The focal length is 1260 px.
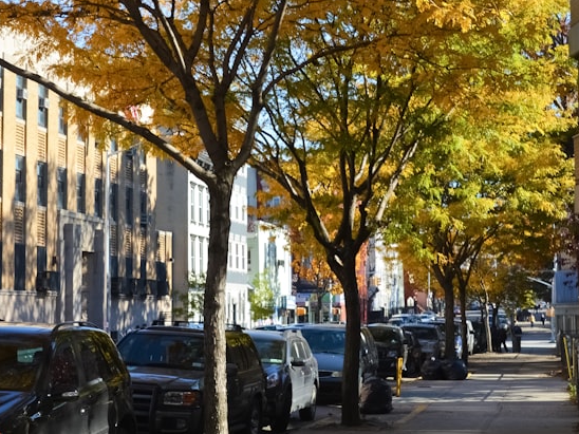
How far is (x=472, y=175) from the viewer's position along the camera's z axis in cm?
3560

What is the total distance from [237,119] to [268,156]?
6.80ft

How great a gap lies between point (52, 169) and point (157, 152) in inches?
1236

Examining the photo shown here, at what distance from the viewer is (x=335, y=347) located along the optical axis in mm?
29883

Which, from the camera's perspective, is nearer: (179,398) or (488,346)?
(179,398)

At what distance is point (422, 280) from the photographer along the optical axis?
208 feet

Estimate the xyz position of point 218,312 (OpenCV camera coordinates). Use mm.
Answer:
(-741, 986, 13082)

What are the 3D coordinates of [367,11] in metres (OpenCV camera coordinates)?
(0.92, -2.45, 14.91)

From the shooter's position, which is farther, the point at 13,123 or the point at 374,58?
the point at 13,123

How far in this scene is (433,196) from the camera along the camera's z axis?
30.8m

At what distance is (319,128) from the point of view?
21.7m

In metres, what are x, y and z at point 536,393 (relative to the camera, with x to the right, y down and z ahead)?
(5.90, 4.22, 30.40)

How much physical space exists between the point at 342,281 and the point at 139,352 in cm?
512

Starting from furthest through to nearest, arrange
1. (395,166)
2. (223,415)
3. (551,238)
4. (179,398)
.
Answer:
(551,238) > (395,166) > (179,398) > (223,415)

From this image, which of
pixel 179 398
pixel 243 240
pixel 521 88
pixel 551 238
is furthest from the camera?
pixel 243 240

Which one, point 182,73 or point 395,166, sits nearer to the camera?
point 182,73

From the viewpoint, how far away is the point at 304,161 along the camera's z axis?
21.2 metres

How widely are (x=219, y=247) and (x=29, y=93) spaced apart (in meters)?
39.0

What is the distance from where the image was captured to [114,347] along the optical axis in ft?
44.7

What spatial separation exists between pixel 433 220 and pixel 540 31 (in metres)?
15.6

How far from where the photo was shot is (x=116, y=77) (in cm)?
1595

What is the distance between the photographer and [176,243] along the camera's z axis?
228ft

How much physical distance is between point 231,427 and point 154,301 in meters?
48.4
